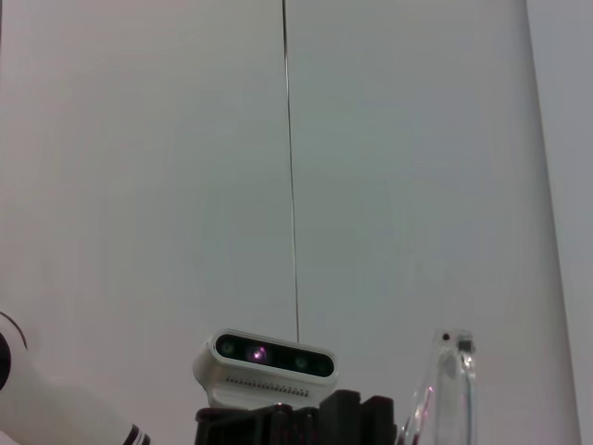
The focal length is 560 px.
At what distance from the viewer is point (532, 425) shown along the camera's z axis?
78.1cm

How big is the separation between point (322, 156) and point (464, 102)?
0.710ft

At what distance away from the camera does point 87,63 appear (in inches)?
29.49

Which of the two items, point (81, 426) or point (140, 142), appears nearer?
point (81, 426)

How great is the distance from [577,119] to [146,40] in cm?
56.4

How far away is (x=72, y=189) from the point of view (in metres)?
0.735

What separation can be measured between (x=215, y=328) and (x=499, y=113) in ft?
1.624

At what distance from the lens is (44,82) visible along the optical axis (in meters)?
0.742

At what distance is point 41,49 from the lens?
29.33 inches

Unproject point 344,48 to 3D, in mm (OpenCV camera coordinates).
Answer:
(58, -244, 784)

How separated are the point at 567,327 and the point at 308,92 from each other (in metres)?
0.479

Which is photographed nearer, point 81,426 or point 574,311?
point 81,426

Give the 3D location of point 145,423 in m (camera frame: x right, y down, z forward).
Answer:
(-0.198, 0.252, 0.717)

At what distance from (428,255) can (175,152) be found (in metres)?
0.373

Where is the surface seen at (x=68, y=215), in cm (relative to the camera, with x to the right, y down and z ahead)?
(-30.3, -1.1, 73.1)

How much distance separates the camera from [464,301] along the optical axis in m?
0.782

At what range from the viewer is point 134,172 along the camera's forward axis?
0.745 meters

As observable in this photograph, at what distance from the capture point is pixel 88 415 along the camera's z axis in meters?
0.395

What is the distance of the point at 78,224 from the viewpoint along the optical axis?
2.400 feet

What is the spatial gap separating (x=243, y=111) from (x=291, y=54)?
105mm
